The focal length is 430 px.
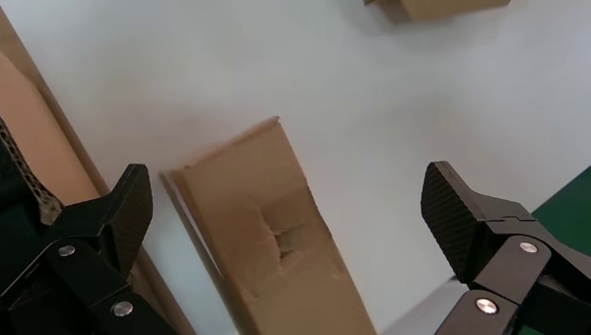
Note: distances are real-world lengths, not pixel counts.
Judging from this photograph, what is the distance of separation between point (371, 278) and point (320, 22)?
282 mm

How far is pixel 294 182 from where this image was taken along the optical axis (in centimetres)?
19.8

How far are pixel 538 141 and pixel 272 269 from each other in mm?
480

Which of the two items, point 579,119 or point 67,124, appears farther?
point 579,119

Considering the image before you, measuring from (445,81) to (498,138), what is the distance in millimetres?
97

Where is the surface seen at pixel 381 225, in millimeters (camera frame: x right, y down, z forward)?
(92, 62, 481)

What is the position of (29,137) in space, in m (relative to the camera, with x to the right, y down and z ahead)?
(-0.147, -0.016, 0.221)

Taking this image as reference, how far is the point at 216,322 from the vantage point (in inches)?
16.34

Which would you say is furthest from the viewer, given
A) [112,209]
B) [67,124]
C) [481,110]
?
[481,110]

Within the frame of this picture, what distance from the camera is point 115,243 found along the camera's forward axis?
11.8 centimetres

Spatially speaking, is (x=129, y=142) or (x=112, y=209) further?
(x=129, y=142)

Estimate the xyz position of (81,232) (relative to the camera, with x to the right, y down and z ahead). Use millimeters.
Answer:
(-58, 17, 111)

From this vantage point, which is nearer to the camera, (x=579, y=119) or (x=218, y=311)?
(x=218, y=311)

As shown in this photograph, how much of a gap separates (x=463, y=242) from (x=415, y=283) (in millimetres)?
384

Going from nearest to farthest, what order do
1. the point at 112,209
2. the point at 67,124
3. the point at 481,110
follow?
the point at 112,209, the point at 67,124, the point at 481,110

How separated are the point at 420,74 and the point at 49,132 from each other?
1.282 ft

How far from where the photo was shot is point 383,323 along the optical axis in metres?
0.478

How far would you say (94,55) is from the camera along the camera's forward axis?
387 millimetres

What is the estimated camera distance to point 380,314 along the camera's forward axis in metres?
0.477

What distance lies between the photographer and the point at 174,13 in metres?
0.413

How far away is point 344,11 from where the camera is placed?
1.559ft

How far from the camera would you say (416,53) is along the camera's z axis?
1.651 feet

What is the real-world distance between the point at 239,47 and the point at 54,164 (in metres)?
0.238
